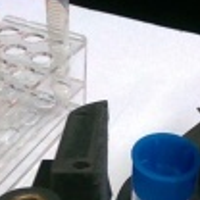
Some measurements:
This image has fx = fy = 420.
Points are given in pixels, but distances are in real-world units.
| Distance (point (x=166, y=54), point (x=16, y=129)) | 219mm |
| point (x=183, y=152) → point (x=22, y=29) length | 264mm |
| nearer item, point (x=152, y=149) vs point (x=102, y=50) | Point (x=152, y=149) |
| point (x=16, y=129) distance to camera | 308mm |
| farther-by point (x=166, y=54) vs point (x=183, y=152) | 364mm |
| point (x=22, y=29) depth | 342mm |
